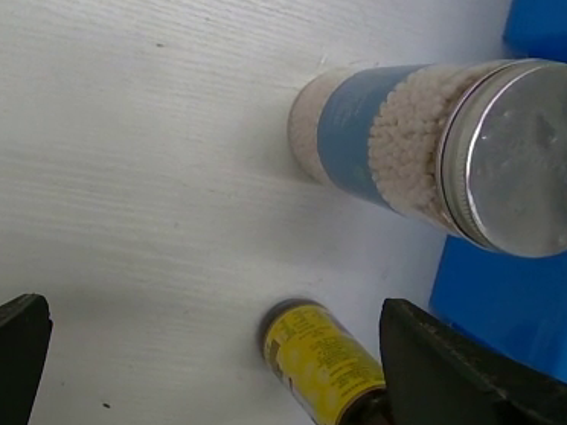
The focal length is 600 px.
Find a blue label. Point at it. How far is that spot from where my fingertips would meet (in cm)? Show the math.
Where the fingertips would meet: at (210, 310), depth ≈ 14.9 cm
Blue label: at (351, 108), depth ≈ 23.5 cm
Forward = object depth - fingertip depth = 23.5 - 14.9 = 8.6 cm
Right of the fingertips ≈ 5.2 cm
Down from the fingertips ≈ -7.0 cm
Total distance = √(forward² + right² + down²) = √(8.6² + 5.2² + (-7.0)²) = 12.2 cm
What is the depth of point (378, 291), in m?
0.34
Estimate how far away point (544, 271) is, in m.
0.26
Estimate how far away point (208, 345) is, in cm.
32.1
